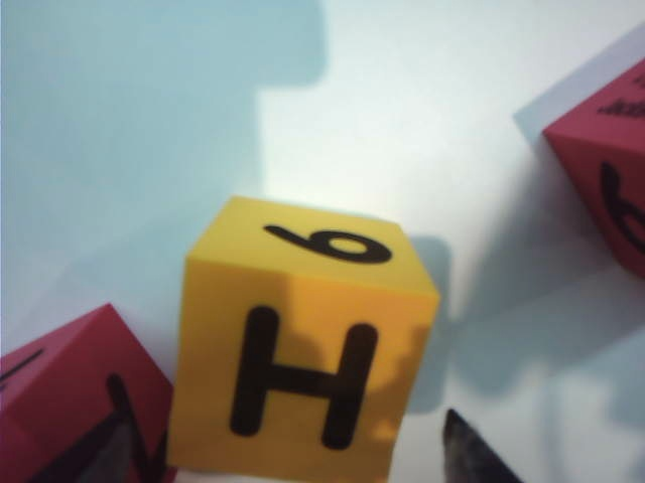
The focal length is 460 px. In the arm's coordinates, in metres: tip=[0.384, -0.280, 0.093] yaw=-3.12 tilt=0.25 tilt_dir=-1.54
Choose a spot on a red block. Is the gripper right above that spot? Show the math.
Red block: pixel (597, 140)
Spot straight below the gripper: (287, 418)
Gap right in the image: about 0.067 m
Gap up in the image: about 0.059 m
Image right, in the arm's axes = (cos(yaw), sin(yaw)) = (cos(-3.12), sin(-3.12)) = (-1.000, -0.022)
Image up, in the arm's axes = (-sin(yaw), cos(yaw)) = (0.022, -1.000)
Move = gap right * image right + gap up * image up = 0.067 * (-1.000, -0.022) + 0.059 * (0.022, -1.000) = (-0.066, -0.060) m
Goal = tip + move = (0.384, -0.280) + (-0.066, -0.060) = (0.318, -0.340) m
Length of the move = sqrt((-0.066)^2 + (-0.060)^2) = 0.089 m
Lined up (within 0.02 m)? 0.089 >= 0.02, so no
